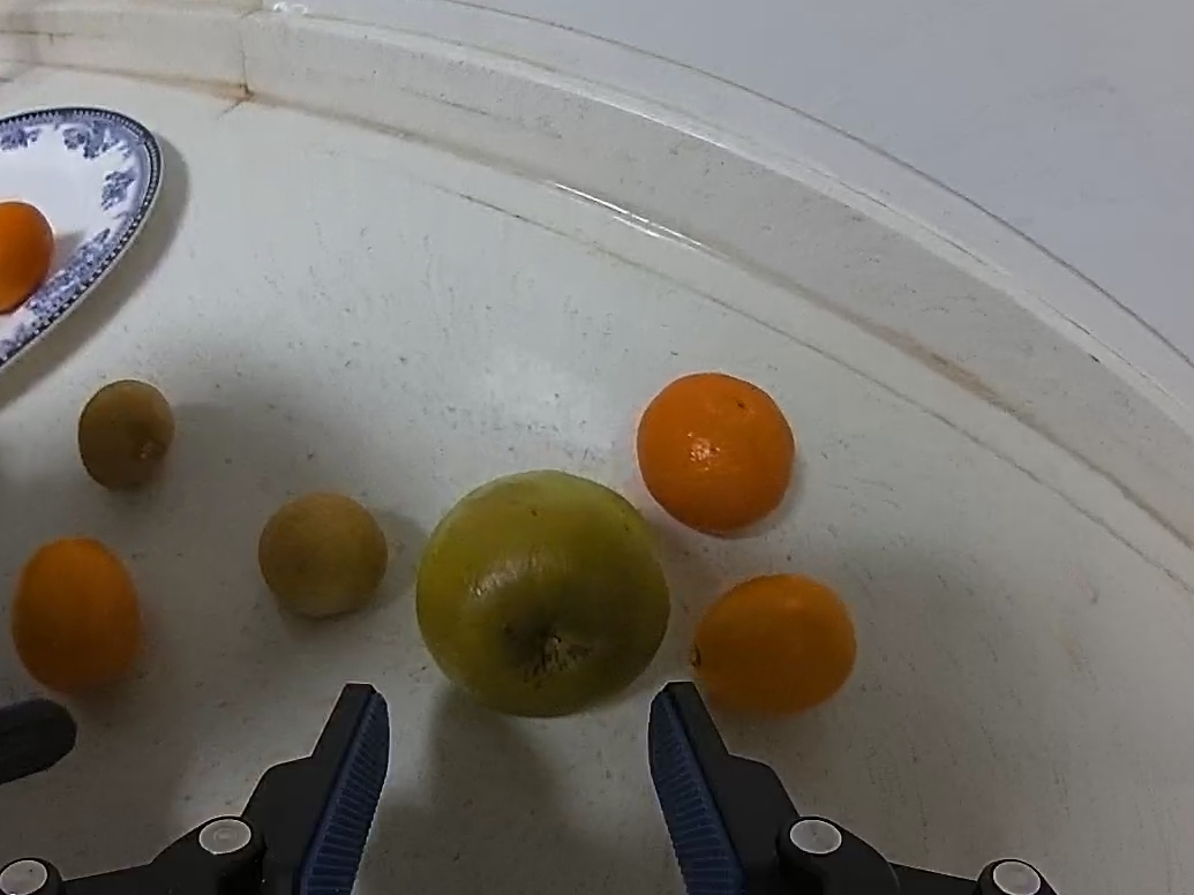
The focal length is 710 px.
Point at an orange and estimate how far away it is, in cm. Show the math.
Pixel: (715, 448)
Edge pixels: (715, 373), (715, 533)
Apparent span = 533 − 373 = 160 px
Real span ≈ 3.9 cm
Distance = focal length × real span ÷ apparent span = 710 × 3.9 ÷ 160 = 17.3 cm
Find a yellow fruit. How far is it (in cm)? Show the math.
Pixel: (318, 546)
Edge pixels: (303, 496), (342, 614)
Apparent span = √((342 − 303)² + (614 − 496)²) = 124 px
Real span ≈ 2.6 cm
Distance = focal length × real span ÷ apparent span = 710 × 2.6 ÷ 124 = 14.9 cm
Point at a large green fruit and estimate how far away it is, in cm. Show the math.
Pixel: (542, 588)
Edge pixels: (423, 633), (655, 557)
Apparent span = √((655 − 423)² + (633 − 557)²) = 244 px
Real span ≈ 4.5 cm
Distance = focal length × real span ÷ apparent span = 710 × 4.5 ÷ 244 = 13.1 cm
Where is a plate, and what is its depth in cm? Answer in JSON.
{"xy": [88, 166], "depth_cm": 23.5}
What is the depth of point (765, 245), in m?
0.239
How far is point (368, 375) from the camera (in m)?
0.198
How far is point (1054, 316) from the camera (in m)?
0.199
